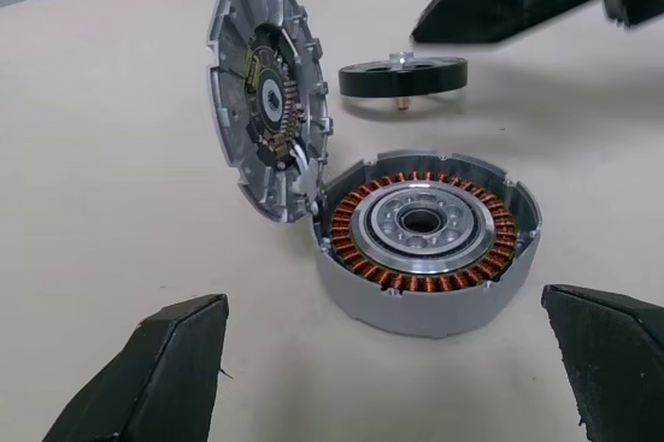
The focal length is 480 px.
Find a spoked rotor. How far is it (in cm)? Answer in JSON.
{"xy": [404, 77], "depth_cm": 25.8}
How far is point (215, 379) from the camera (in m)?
0.096
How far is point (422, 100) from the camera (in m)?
0.283
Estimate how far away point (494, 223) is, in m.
0.176
